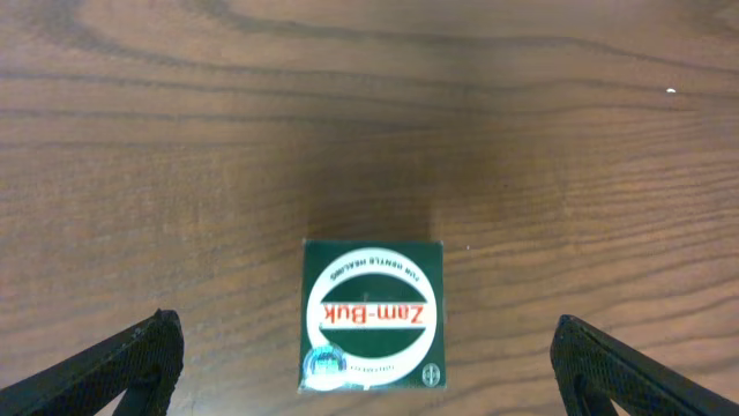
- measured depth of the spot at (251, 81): 20.0 centimetres
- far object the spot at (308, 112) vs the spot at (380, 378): The spot at (308, 112)
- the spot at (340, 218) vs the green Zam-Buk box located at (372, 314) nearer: The green Zam-Buk box located at (372, 314)
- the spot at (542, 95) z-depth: 21.9 centimetres
